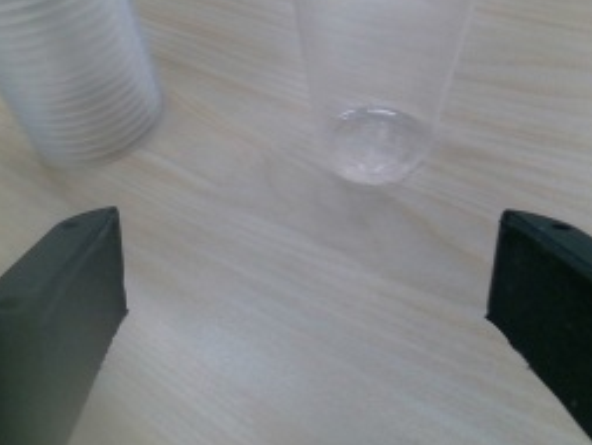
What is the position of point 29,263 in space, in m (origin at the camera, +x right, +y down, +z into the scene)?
(-0.041, 0.006, 0.075)

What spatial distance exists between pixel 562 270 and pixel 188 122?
19.5 centimetres

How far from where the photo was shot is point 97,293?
0.280ft

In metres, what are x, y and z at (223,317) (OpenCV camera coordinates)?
(-0.026, 0.033, 0.180)

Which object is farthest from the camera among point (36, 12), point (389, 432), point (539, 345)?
point (36, 12)

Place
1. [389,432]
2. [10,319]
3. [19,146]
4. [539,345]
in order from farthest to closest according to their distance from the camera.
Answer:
[19,146] > [389,432] > [539,345] > [10,319]

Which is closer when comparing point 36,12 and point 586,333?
point 586,333

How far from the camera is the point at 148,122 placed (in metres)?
0.24

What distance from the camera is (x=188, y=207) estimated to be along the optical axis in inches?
8.35

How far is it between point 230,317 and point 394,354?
57 mm

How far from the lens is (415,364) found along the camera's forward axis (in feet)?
0.54

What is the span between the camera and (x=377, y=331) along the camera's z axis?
0.17 m

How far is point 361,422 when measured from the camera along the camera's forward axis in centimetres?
15.6

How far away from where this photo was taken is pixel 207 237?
0.20m

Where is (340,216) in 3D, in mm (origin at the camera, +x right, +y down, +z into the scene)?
(17, -2, 203)

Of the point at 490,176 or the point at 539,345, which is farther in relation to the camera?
the point at 490,176

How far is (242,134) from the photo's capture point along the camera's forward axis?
236 mm

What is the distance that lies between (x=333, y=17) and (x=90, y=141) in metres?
0.13

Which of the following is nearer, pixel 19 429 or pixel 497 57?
pixel 19 429

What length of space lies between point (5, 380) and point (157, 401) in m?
0.10

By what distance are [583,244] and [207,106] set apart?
0.651 ft

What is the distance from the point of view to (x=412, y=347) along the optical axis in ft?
0.56
